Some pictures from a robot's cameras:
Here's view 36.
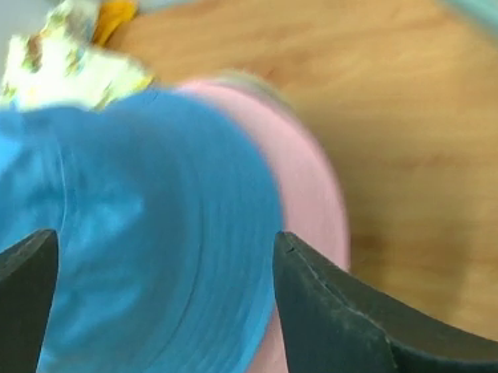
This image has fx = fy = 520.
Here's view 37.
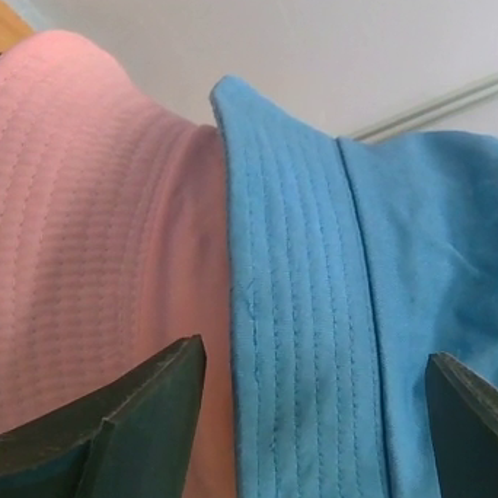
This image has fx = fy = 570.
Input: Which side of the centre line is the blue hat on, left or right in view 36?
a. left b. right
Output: a. left
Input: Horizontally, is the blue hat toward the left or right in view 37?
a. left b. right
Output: b. right
